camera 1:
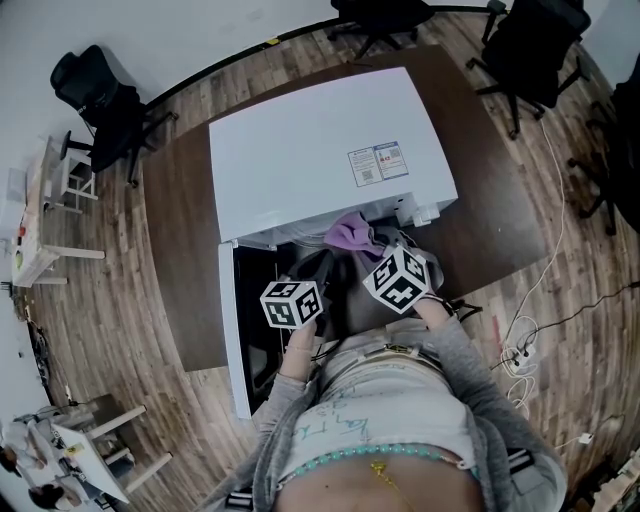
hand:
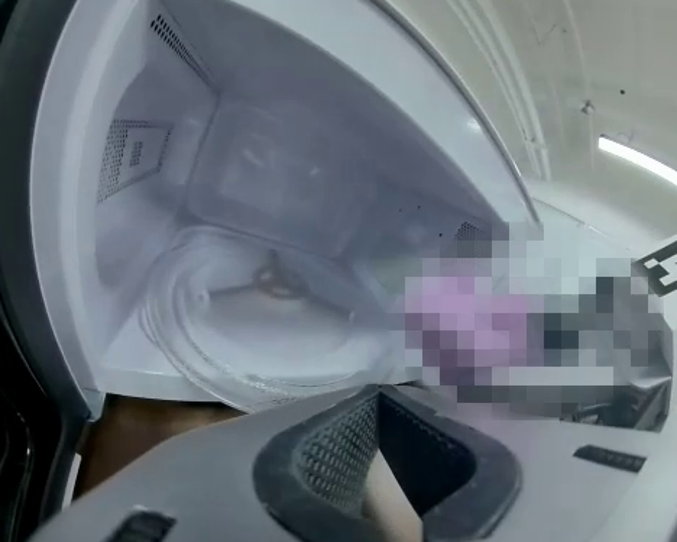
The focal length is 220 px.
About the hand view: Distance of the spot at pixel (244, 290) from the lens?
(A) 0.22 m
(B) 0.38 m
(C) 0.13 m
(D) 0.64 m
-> (A) 0.22 m
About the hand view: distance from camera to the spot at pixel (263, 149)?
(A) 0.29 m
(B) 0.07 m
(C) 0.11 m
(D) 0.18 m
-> (A) 0.29 m
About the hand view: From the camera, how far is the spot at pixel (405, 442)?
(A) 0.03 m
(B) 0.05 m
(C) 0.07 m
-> (C) 0.07 m
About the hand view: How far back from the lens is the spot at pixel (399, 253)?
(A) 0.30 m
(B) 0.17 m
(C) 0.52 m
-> (A) 0.30 m
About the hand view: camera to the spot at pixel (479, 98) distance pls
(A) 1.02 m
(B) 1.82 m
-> (B) 1.82 m
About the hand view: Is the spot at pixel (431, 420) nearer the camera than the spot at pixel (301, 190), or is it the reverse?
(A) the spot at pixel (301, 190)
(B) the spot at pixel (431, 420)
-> (B) the spot at pixel (431, 420)
